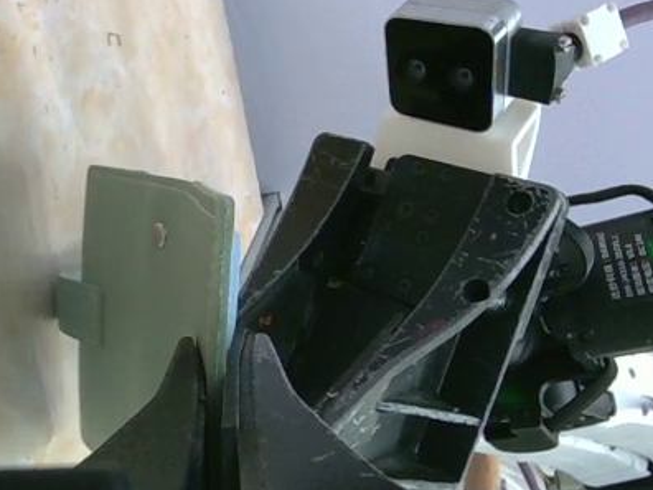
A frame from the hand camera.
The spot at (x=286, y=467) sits 8.1cm from the camera.
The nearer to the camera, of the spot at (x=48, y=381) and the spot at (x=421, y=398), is the spot at (x=421, y=398).
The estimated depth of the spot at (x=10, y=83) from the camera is 25.6cm.
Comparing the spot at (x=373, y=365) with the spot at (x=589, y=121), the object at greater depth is the spot at (x=589, y=121).
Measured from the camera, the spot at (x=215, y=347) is 12.3cm away.
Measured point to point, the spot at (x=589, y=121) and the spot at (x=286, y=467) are 66.2cm apart.
